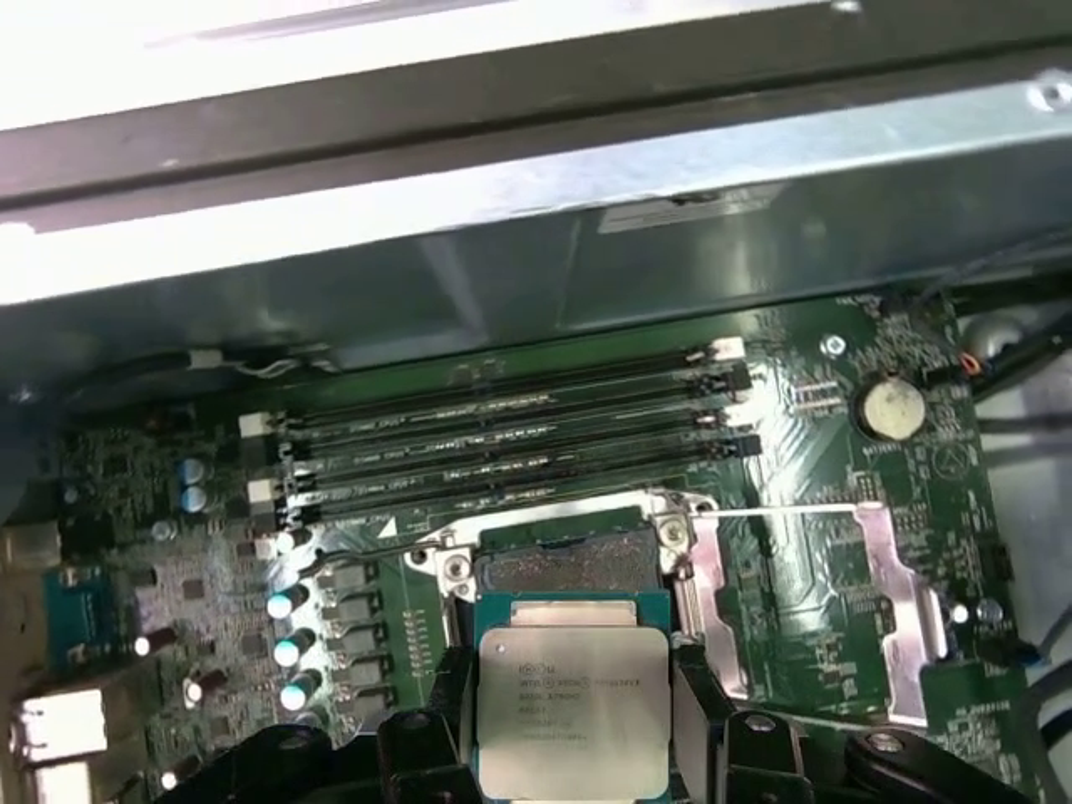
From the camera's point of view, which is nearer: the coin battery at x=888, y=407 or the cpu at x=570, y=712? cpu
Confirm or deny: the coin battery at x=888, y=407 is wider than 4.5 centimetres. No.
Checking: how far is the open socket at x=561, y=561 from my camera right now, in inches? 8.4
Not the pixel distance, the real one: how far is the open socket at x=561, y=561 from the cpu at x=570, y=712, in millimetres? 69
